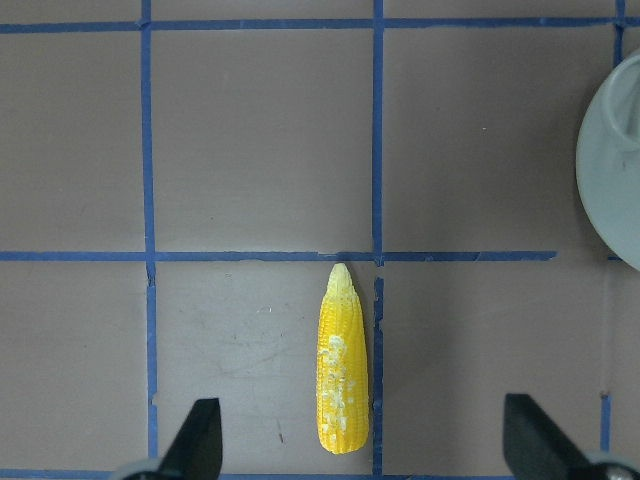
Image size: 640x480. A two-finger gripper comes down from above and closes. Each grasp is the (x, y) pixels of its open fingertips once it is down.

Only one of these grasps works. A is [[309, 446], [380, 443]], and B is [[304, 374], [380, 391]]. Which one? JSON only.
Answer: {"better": "B", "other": "slips"}

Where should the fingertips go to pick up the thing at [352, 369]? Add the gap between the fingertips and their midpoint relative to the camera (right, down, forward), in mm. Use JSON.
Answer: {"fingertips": [[308, 353], [375, 351]], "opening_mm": 69, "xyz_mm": [19, 113, 473]}

